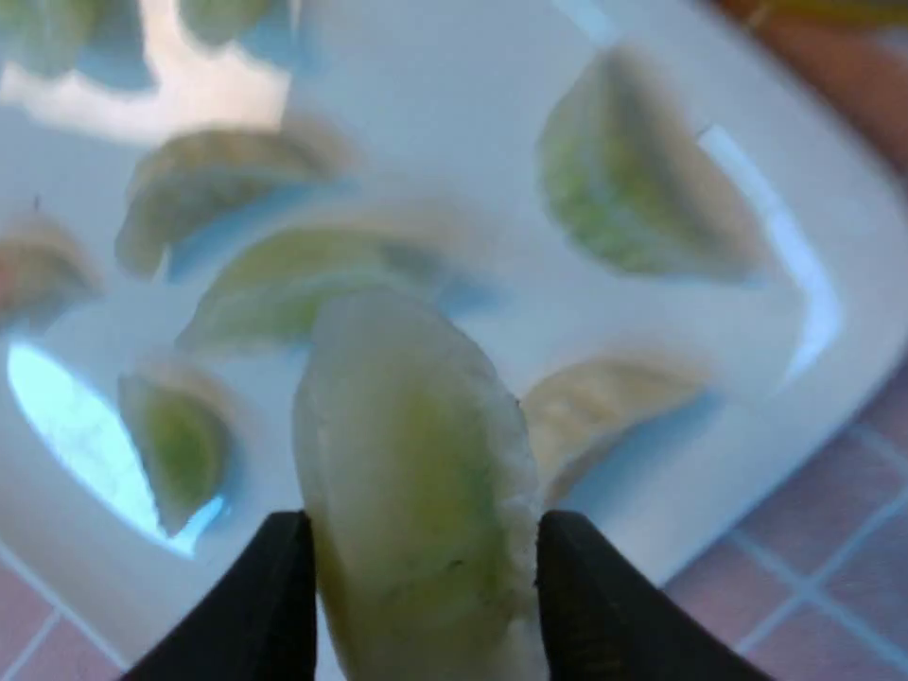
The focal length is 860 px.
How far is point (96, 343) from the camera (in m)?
0.231
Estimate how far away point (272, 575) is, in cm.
9.4
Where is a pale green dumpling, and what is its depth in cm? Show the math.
Location: (307, 266)
Endpoints: (192, 320), (411, 245)
Span in pixels = sqrt((411 - 192)^2 + (320 - 245)^2) = 231 px
Real span: about 6.1 cm
Depth = focal length * real span / span in pixels = 860 * 6.1 / 231 = 22.7 cm
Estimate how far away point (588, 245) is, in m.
0.196
